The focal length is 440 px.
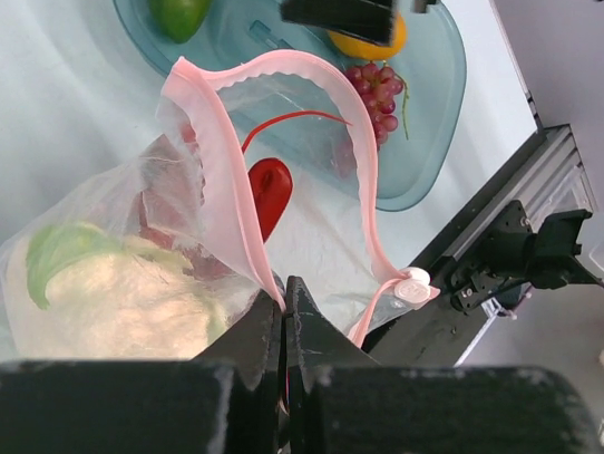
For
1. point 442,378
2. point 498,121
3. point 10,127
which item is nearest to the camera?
point 442,378

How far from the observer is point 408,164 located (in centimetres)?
48.4

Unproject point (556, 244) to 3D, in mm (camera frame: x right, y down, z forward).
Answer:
(305, 21, 527)

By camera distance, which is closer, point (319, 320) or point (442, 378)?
point (442, 378)

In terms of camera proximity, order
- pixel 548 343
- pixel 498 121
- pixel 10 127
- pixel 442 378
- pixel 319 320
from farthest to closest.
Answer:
1. pixel 548 343
2. pixel 498 121
3. pixel 10 127
4. pixel 319 320
5. pixel 442 378

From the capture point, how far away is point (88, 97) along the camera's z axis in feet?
1.18

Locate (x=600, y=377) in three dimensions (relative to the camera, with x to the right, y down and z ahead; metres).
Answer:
(0.561, 0.284, 0.825)

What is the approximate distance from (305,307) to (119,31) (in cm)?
36.1

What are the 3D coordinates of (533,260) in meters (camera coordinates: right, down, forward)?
(0.288, 0.042, 0.549)

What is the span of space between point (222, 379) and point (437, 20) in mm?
542

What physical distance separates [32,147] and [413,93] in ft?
1.32

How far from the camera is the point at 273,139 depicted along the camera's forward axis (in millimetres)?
449

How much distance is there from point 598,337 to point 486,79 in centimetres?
54.1

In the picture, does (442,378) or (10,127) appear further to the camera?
(10,127)

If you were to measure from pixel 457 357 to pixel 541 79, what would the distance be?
1.642 feet

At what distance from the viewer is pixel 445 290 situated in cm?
58.8

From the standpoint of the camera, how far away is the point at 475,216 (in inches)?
25.28

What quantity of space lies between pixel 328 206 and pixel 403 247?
0.13 meters

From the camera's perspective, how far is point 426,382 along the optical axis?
0.03 metres

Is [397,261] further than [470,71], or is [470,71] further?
[470,71]

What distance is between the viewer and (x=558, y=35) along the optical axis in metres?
0.70

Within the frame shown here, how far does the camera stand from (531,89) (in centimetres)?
77.9

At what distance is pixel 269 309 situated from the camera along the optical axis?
0.11m
